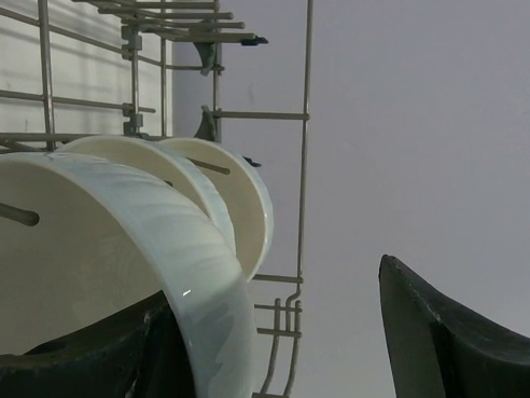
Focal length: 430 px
Prompt: Figure out the distance from the fingertips to the white bowl at pixel column 243, row 192.
Response: 15.6 cm

Prompt: Relative to my gripper, is the dish rack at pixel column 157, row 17 on the left or the right?
Response: left

Prompt: In the approach direction, what's the distance between the fingertips and the dish rack?
Response: 21.3 cm

